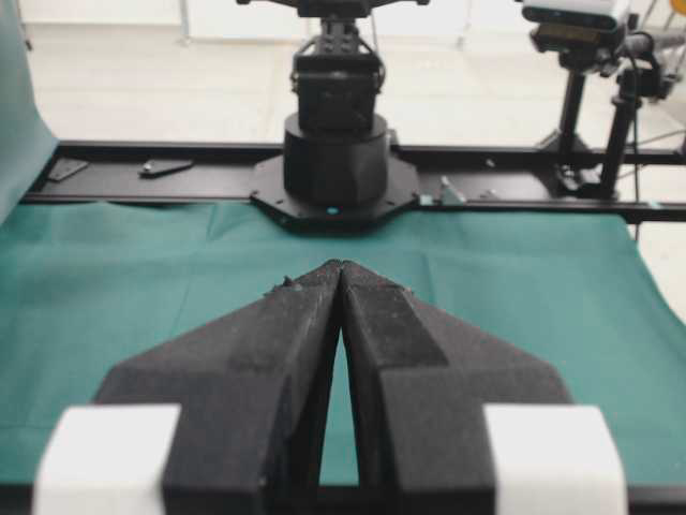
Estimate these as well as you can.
In this picture, how far from the camera is the surface at <16, 396>?
Answer:
462 millimeters
Verify: the surface at <456, 285> has smaller depth from the camera than the surface at <232, 175>. Write 1 for yes and 0 for no.
Answer:
1
What's the camera's distance to the surface at <517, 381>?
Answer:
60 millimeters
How far is the surface at <363, 113> away from the surface at <517, 381>?
Answer:
602 millimeters
Are the camera and the surface at <363, 113> separated by more than 440 millimeters? Write 1 for yes and 0 for no.
Answer:
1
Give an estimate of the distance between the surface at <232, 175> and the surface at <510, 251>.
Answer:
316 millimeters
What depth does the camera see the surface at <510, 251> at?
Answer:
661 millimeters
